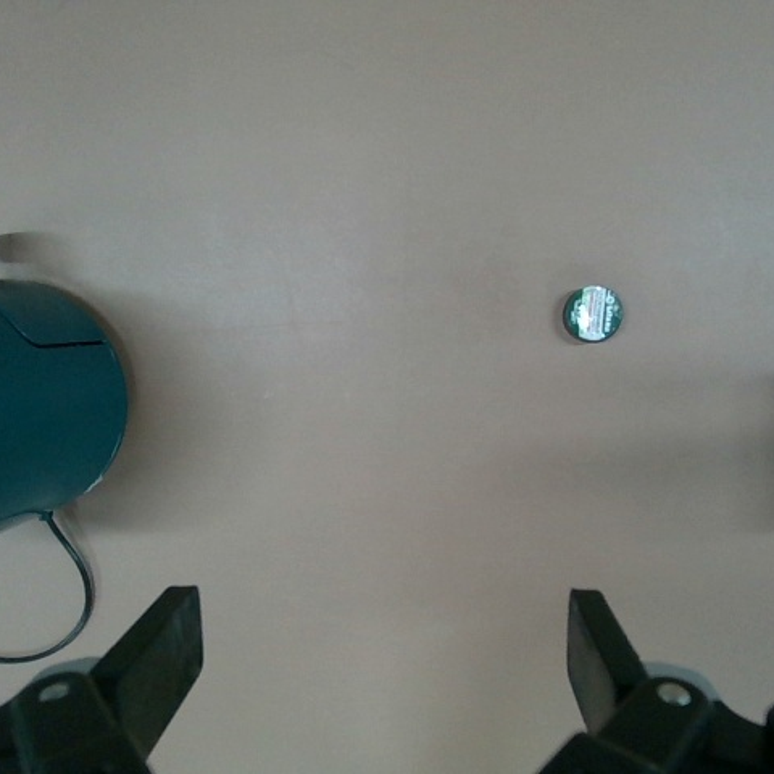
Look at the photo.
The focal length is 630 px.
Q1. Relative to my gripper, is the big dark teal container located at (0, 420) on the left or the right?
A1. left

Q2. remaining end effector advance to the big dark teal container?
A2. around 279 mm

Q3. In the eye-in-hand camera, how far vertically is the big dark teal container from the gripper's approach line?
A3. 19 mm up

